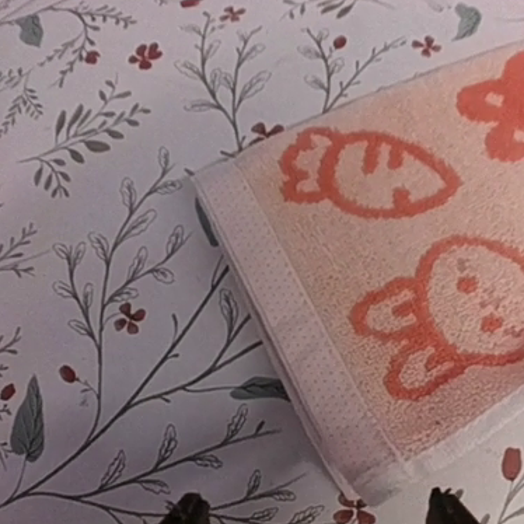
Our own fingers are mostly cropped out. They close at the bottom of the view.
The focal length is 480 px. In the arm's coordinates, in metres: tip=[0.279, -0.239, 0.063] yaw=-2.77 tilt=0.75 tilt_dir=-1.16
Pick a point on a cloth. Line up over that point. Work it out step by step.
Cloth: pixel (444, 240)
Spot straight below the gripper: (325, 484)
Gap right in the image ~ 0.040 m
Gap up in the image ~ 0.079 m
Image right, in the arm's axes = (cos(yaw), sin(yaw)) = (cos(-2.77), sin(-2.77)) = (-0.932, -0.363)
Image up, in the arm's axes = (-sin(yaw), cos(yaw)) = (0.363, -0.932)
Move = gap right * image right + gap up * image up = 0.040 * (-0.932, -0.363) + 0.079 * (0.363, -0.932) = (-0.009, -0.088) m
Goal = tip + move = (0.279, -0.239) + (-0.009, -0.088) = (0.270, -0.327) m
Distance to move = sqrt((-0.009)**2 + (-0.088)**2) = 0.088 m
Lined up before moving (within 0.02 m)? 0.088 >= 0.02, so no
